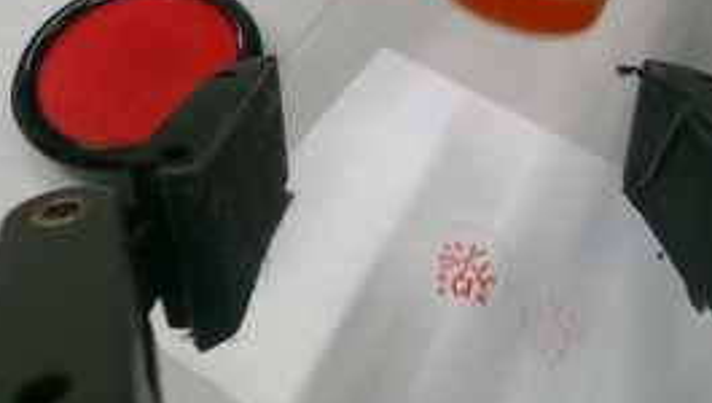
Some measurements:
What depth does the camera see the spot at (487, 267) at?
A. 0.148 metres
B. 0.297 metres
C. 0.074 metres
A
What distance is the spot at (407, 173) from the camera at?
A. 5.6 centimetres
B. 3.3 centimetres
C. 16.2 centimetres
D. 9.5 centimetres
C
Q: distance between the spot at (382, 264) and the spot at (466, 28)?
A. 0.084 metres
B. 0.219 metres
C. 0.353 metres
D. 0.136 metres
A
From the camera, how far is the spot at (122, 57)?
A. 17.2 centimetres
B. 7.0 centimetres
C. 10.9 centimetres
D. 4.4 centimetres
A
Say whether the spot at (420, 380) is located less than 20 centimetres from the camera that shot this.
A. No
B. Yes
B
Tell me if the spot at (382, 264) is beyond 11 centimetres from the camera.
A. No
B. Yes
B
